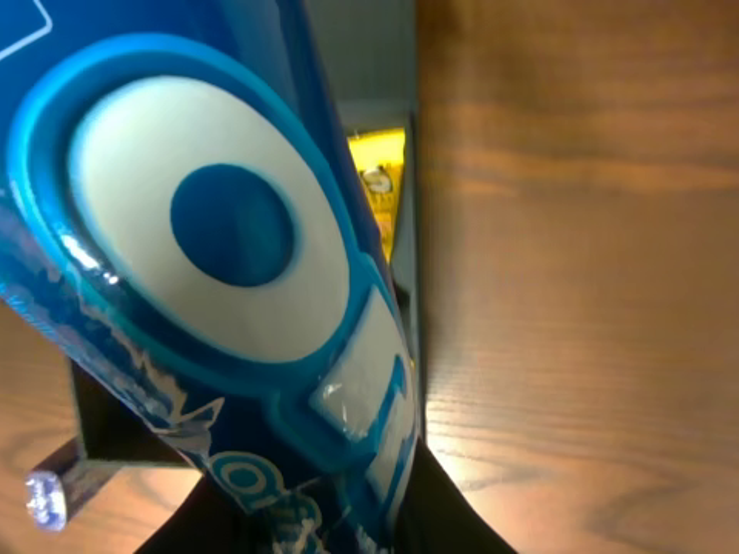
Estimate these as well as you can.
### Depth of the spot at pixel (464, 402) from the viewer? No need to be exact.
13 in

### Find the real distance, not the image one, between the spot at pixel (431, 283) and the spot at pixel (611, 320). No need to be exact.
4 in

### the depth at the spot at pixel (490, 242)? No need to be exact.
12 in

